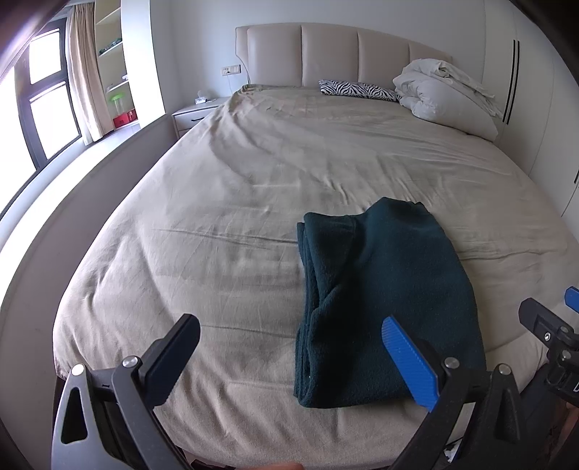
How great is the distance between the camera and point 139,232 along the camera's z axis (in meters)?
0.36

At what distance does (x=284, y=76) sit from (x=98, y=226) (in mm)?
1817

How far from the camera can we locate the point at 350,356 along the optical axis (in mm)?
189

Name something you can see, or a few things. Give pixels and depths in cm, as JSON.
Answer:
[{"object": "dark green fleece garment", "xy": [384, 297], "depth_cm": 22.7}, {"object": "zebra-print pillow", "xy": [356, 90], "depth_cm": 123.8}, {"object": "bed", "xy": [224, 224], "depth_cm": 36.5}, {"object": "nightstand", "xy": [192, 116], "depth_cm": 158.5}, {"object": "bundled white duvet", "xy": [445, 98], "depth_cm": 77.4}]

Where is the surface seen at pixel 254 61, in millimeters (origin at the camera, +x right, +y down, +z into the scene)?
(-287, -1603, 1373)

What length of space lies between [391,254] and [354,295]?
7.9cm

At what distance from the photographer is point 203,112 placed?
155.3cm

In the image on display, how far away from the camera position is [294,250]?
321 millimetres

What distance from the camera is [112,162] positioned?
3.445 ft

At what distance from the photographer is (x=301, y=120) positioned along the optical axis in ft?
2.51

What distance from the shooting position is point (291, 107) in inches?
37.37

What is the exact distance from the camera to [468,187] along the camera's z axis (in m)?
0.47

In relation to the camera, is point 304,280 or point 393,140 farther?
point 393,140

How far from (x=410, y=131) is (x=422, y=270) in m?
0.83

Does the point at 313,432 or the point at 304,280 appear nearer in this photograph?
the point at 313,432

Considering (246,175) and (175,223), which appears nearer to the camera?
(175,223)

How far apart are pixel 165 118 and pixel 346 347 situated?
84.61 inches

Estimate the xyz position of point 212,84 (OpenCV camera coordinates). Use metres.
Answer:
(-0.749, -1.643, 1.665)
